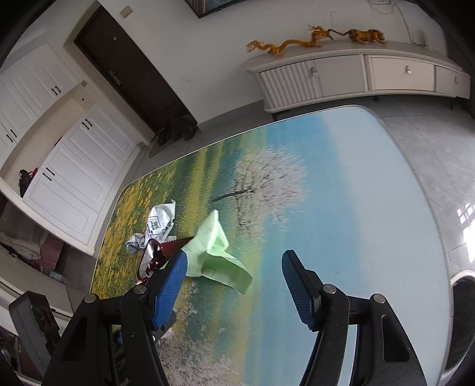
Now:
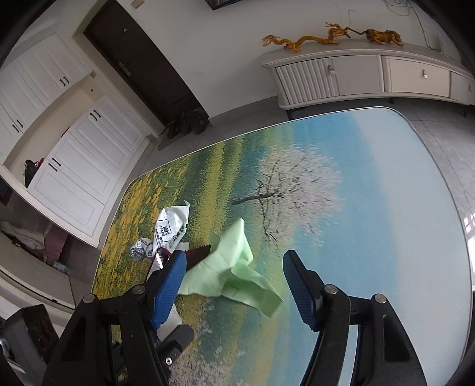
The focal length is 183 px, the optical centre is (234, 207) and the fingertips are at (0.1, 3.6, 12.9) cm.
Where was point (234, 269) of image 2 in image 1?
[209, 251]
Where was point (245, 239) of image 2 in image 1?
[220, 227]
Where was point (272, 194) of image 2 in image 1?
[245, 190]
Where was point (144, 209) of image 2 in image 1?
[137, 211]
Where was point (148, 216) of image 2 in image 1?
[141, 217]
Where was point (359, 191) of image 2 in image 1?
[322, 183]
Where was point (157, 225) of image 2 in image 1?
[148, 221]
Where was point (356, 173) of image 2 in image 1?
[320, 167]
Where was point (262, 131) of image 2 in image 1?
[240, 136]
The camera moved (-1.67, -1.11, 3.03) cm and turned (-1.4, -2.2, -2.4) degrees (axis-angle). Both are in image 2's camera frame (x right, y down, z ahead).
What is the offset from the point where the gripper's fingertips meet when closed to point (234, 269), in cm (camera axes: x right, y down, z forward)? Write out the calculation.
Match in image 1: (209, 251)
Lens distortion: small
With the camera's turn undone = (209, 251) rotated by (1.4, 2.2, 2.4) degrees = (215, 245)
Parallax in y = 245 - 269 = -24 px
Pixels from centre = 245 - 207 = 38 px
Depth = (focal length * move down - pixels from centre * move ahead) / parallax = (183 * (-1.11) - 38 * 3.03) / (-24) = (-203.13 - 115.14) / (-24) = -318.27 / (-24) = 13.3 cm
Right of the camera ≈ 0.0 cm
Down from the camera ≈ 4.7 cm
Offset = (right, down, depth) - fingertips = (0.0, 4.7, 13.3) - (0.1, 3.6, 12.9) = (-0.1, 1.1, 0.4) cm
Between the fingers? maybe
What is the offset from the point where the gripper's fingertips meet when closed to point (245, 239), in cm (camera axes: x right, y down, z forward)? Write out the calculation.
Match in image 1: (220, 227)
Lens distortion: small
With the camera's turn undone = (220, 227) rotated by (1.4, 2.2, 2.4) degrees = (226, 222)
Parallax in x = 226 - 245 = -19 px
Pixels from centre = 226 - 234 = -8 px
Depth = (focal length * move right - pixels from centre * move ahead) / parallax = (183 * (-1.67) - (-8) * 3.03) / (-19) = (-305.61 - (-24.24)) / (-19) = -281.37 / (-19) = 14.8 cm
Right of the camera = (x - centre x) * depth / focal length = (245 - 234) * 14.8 / 183 = 0.9 cm
Down from the camera = (y - centre y) * depth / focal length = (239 - 207) * 14.8 / 183 = 2.6 cm
Offset = (right, down, depth) - fingertips = (0.9, 2.6, 14.8) - (0.1, 3.6, 12.9) = (0.8, -1.0, 1.9) cm
Between the fingers? no
